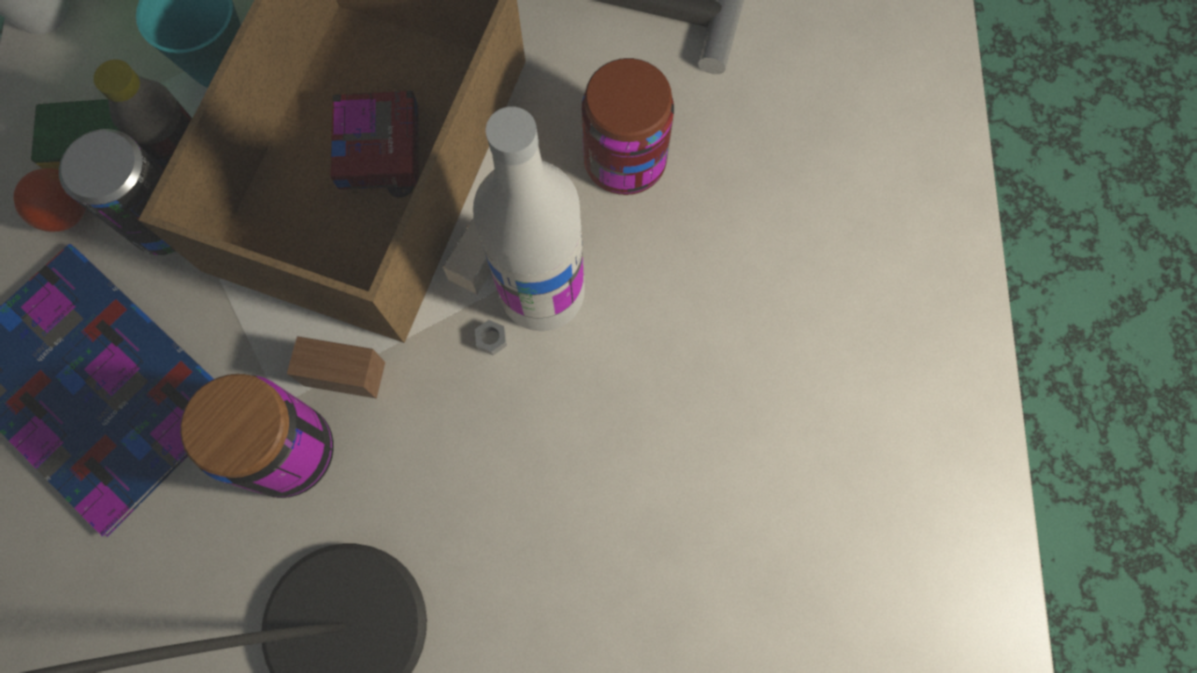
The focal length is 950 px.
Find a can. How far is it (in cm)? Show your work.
Pixel: (114, 184)
Opposite edges: (104, 221), (152, 159)
Size in the image = sqrt((152 - 104)^2 + (221 - 159)^2) = 78 px
True size: about 6.4 cm
Depth = focal length * true size / size in the image = 950 * 6.4 / 78 = 77.9 cm
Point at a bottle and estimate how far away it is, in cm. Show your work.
Pixel: (529, 226)
Opposite edges: (479, 235), (578, 202)
Size in the image = sqrt((578 - 479)^2 + (235 - 202)^2) = 104 px
True size: about 7.3 cm
Depth = focal length * true size / size in the image = 950 * 7.3 / 104 = 66.7 cm
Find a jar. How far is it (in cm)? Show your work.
Pixel: (256, 436)
Opposite edges: (240, 487), (275, 383)
Size in the image = sqrt((275 - 240)^2 + (487 - 383)^2) = 110 px
True size: about 8.0 cm
Depth = focal length * true size / size in the image = 950 * 8.0 / 110 = 69.1 cm
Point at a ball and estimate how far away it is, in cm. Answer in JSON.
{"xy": [46, 202], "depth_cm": 82.0}
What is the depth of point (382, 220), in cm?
86.6
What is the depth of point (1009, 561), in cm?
78.5
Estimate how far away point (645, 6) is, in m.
0.91
